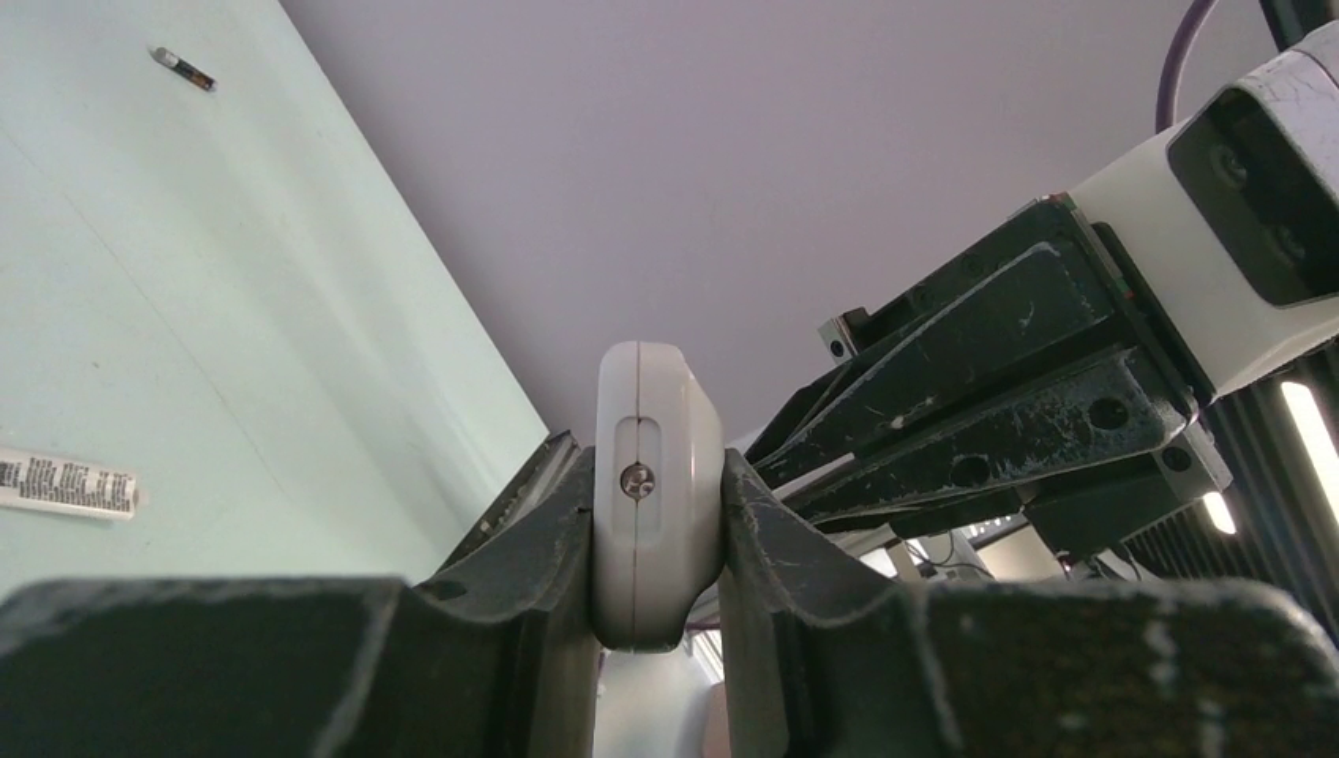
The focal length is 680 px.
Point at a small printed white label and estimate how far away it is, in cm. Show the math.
Position in the image: (57, 485)
Edge pixels: (64, 512), (70, 461)
Apparent size = √((70 - 64)² + (512 - 461)²) = 51 px
Actual size ≈ 2.1 cm
Distance = focal length · actual size / apparent size = 680 · 2.1 / 51 = 28.0 cm
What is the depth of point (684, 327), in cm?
82.1
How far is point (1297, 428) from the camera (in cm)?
256.8
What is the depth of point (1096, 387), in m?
0.150
